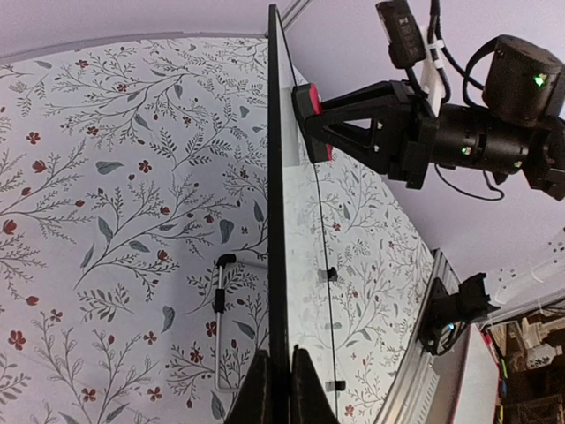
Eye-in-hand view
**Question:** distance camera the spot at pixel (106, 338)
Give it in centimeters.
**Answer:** 22.5 cm.

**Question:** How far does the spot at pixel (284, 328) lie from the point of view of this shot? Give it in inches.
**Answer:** 3.5 in.

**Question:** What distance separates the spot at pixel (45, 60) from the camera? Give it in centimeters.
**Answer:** 29.1 cm.

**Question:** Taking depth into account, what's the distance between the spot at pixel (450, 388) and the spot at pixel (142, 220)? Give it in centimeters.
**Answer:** 66.7 cm.

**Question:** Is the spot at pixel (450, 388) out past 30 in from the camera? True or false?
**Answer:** False.

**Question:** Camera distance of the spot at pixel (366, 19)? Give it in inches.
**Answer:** 23.2 in.

